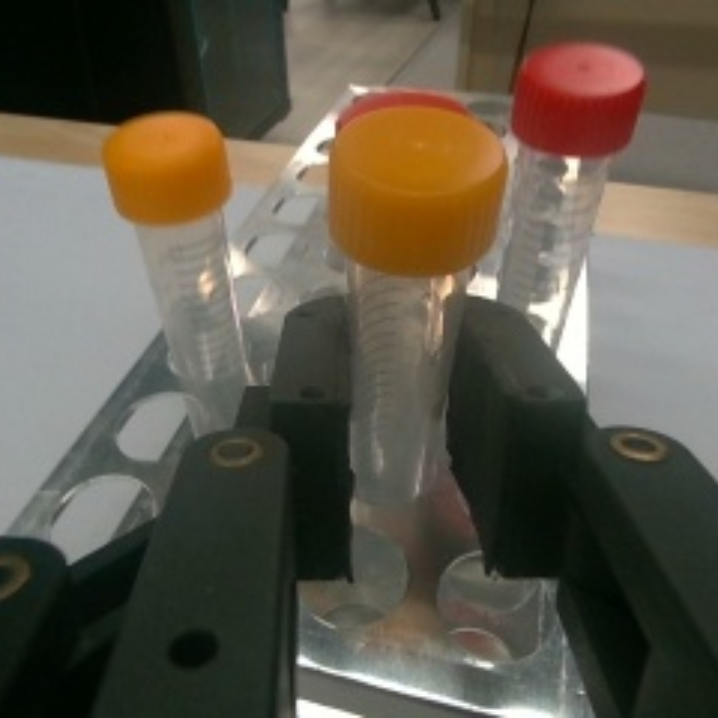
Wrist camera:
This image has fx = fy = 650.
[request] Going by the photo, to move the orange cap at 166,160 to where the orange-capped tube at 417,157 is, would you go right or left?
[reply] right
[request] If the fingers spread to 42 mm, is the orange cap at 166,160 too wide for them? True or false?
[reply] false
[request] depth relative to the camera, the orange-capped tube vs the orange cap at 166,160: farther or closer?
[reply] closer
